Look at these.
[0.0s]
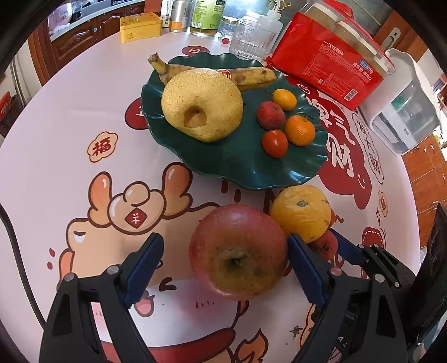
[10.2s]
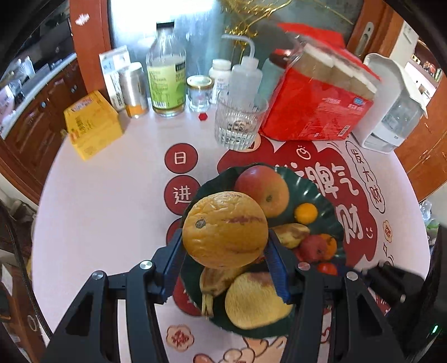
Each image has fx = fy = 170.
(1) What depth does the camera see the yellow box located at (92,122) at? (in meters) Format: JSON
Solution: {"estimate_m": 0.230}
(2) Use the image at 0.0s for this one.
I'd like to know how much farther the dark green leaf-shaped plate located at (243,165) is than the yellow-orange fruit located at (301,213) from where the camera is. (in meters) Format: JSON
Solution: {"estimate_m": 0.048}
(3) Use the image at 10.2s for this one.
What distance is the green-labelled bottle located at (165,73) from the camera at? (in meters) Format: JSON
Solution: {"estimate_m": 0.228}
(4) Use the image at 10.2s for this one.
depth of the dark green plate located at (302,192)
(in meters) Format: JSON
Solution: {"estimate_m": 0.247}
